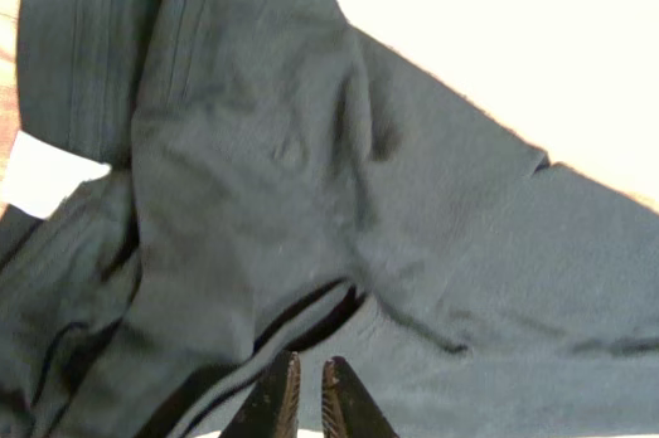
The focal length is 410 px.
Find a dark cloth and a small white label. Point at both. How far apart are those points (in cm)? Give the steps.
Dark cloth: at (330, 220), depth ≈ 20.5 cm
Small white label: at (44, 174), depth ≈ 15.8 cm
Offset in the image plane ≈ 11.5 cm
Depth offset = 20.5 - 15.8 = 4.7 cm
Distance = √(offset in the image plane² + depth offset²) = √(11.5² + 4.7²) = 12.4 cm
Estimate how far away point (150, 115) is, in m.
0.165
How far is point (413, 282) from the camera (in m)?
0.230
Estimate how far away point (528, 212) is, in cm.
25.1
